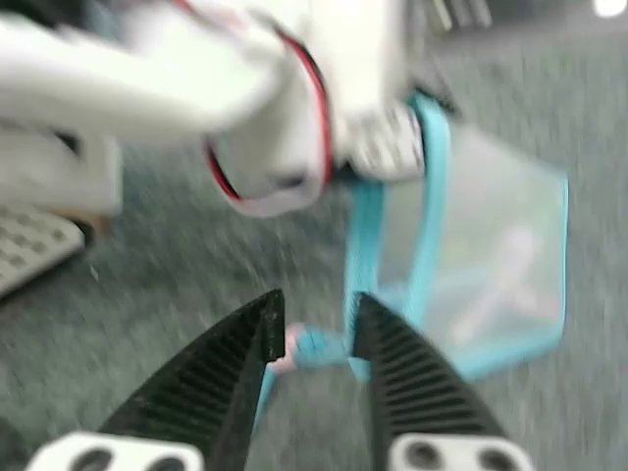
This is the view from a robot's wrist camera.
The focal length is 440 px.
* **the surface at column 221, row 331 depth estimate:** 10.9 cm.
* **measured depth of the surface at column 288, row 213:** 26.6 cm.
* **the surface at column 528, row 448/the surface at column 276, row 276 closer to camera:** The surface at column 276, row 276.
